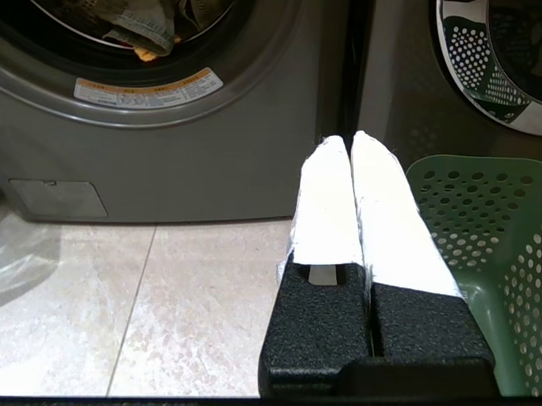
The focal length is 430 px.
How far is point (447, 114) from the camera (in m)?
0.710
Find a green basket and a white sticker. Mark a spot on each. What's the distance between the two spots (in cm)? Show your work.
Green basket: at (521, 232), depth ≈ 73.7 cm
White sticker: at (181, 92), depth ≈ 71.2 cm
Gap in the image plane ≈ 62.3 cm
Depth gap = 73.7 − 71.2 = 2.5 cm
Distance = √(gap in the image plane² + depth gap²) = √(62.3² + 2.5²) = 62.4 cm
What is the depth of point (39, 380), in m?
0.711
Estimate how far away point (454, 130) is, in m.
0.734
